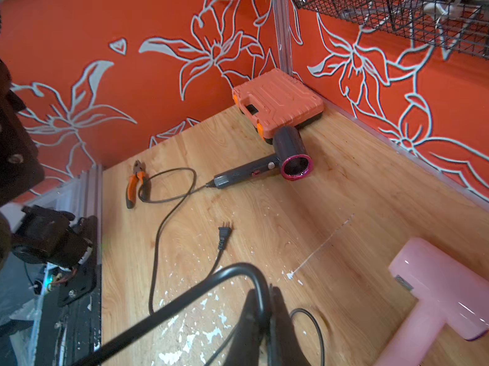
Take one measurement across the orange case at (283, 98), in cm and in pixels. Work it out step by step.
Physical size ≈ 19.6 cm
Endpoints: (247, 117), (307, 87)
Size in the image = √((307 - 247)² + (117 - 87)²) = 67 px
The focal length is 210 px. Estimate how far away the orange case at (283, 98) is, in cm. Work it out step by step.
Distance from the camera = focal length × physical size / size in the image = 210 × 19.6 / 67 = 61.4 cm
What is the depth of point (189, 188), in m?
0.553
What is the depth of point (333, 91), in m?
0.651
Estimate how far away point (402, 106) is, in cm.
47.5
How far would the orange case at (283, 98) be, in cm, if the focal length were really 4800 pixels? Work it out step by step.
Distance from the camera = focal length × physical size / size in the image = 4800 × 19.6 / 67 = 1404.2 cm
